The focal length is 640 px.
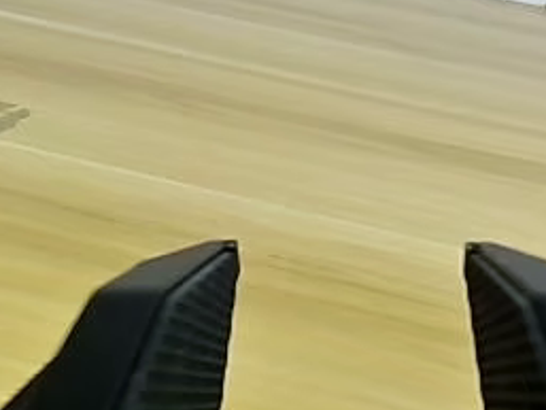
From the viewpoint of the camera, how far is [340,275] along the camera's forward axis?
0.852ft

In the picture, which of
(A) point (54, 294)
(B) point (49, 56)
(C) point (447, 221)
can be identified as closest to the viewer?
(A) point (54, 294)

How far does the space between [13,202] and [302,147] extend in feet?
0.492

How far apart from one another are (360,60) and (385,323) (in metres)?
0.307

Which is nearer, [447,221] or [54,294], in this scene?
[54,294]

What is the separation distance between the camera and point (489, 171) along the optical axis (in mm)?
363

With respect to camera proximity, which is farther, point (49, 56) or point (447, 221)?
point (49, 56)

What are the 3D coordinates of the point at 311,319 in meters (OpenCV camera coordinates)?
(0.014, 0.042, 0.235)

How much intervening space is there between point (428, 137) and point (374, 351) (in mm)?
200

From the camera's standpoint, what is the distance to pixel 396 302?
0.815 ft

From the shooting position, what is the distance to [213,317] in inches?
3.42

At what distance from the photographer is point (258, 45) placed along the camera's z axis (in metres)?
0.495

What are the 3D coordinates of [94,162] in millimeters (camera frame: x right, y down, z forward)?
(-83, -20, 309)

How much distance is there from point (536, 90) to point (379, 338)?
344 millimetres

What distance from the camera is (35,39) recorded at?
1.427 ft

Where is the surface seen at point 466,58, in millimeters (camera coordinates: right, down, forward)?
(169, -128, 545)

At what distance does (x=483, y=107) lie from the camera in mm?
446

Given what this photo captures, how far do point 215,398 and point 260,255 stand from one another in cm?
17.6

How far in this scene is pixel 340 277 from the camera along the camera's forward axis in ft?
0.847

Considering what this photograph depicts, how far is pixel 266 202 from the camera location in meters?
0.300

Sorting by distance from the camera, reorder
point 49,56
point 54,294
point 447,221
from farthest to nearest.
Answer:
point 49,56 → point 447,221 → point 54,294

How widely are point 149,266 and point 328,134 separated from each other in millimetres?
296
